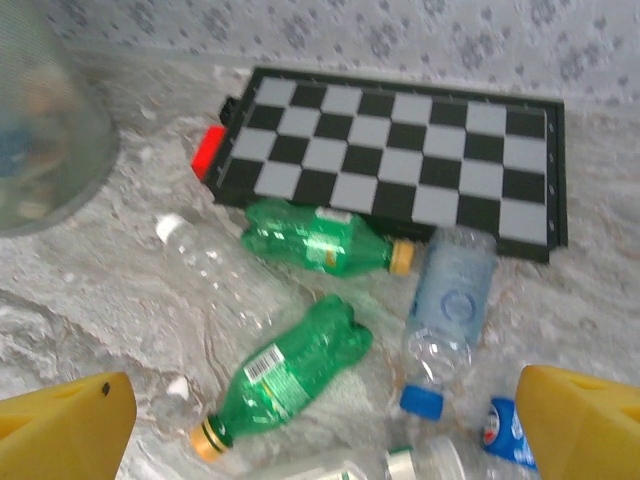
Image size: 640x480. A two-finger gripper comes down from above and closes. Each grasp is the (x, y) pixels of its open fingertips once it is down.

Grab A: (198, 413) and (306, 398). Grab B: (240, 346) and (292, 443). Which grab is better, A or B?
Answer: B

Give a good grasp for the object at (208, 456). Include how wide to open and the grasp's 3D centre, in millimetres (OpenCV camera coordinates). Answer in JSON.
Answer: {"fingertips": [[253, 342], [312, 423]], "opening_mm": 82, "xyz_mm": [-33, 116, 320]}

